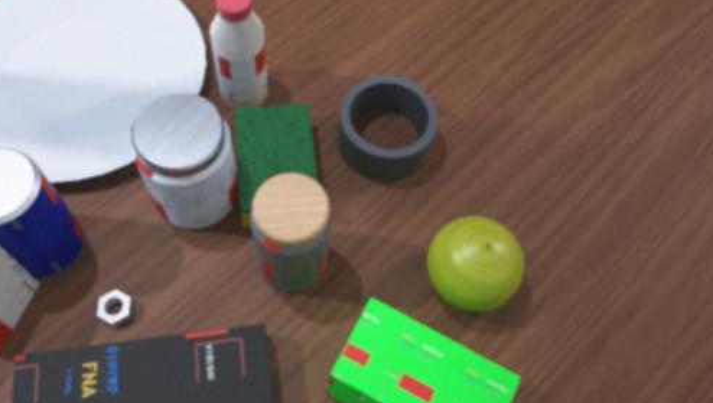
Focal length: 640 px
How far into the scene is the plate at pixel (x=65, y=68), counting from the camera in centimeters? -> ~65.7 cm
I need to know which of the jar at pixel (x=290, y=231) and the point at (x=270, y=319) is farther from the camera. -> the point at (x=270, y=319)
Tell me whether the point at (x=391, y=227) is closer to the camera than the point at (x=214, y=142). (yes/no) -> no
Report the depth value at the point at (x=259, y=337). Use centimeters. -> ~52.3 cm
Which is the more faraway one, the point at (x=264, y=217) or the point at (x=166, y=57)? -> the point at (x=166, y=57)
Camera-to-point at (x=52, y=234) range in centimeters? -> ~51.4 cm
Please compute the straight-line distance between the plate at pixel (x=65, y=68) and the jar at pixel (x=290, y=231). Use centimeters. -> ~35.2 cm
